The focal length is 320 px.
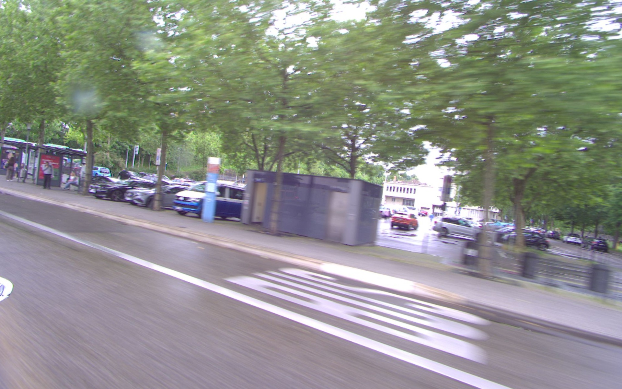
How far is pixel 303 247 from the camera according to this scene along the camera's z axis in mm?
10147

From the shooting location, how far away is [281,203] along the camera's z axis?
1464 cm

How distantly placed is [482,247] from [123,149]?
7430 centimetres

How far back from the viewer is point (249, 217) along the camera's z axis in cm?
1577

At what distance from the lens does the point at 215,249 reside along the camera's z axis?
8.70 m

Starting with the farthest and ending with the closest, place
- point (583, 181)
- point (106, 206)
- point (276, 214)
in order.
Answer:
point (583, 181) → point (106, 206) → point (276, 214)

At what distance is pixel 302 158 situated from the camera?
95.0 ft

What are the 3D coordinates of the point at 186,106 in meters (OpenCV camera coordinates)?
(-3.89, -2.87, 9.85)

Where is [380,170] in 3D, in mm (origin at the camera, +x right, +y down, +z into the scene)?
(5690, -2581, 26656)

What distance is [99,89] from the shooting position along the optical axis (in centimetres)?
1313

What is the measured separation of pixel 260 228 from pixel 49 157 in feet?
63.2

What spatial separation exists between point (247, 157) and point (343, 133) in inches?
780

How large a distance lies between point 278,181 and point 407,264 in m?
6.17

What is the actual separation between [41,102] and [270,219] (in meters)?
15.5

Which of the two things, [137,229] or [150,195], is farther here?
[150,195]

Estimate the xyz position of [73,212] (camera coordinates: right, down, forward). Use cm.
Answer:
(-958, 37, 1282)

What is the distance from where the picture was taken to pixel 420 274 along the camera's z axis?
803 centimetres

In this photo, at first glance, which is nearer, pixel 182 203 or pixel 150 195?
pixel 182 203

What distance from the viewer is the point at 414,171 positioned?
1073 cm

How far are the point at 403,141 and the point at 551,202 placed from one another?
23.3m

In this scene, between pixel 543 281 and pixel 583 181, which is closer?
pixel 543 281

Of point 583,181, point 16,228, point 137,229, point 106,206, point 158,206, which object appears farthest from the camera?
point 583,181

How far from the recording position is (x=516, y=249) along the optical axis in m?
23.5
